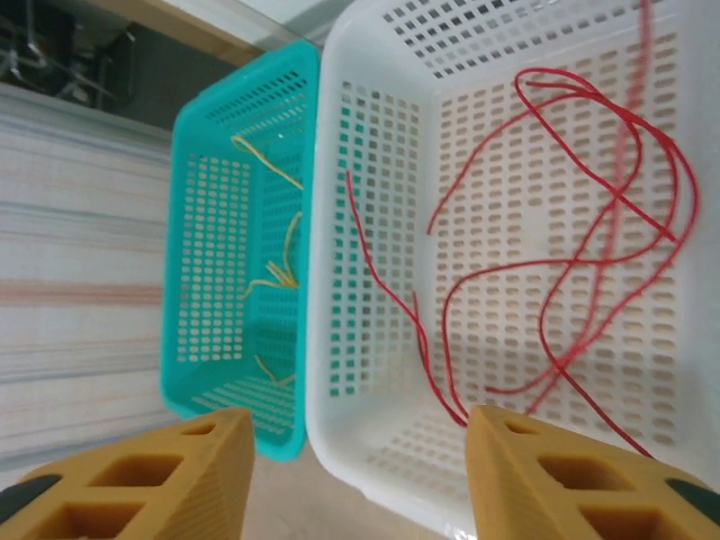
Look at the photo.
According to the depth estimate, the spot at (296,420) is 34.5 centimeters from the camera.
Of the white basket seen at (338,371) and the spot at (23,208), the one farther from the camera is the spot at (23,208).
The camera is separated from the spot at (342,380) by 34.4 centimeters.
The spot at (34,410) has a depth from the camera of 61.2 centimeters.
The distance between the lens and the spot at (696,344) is 24.6 centimeters.
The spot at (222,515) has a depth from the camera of 7.6 centimeters.
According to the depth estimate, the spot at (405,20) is 32.5 centimeters from the camera.
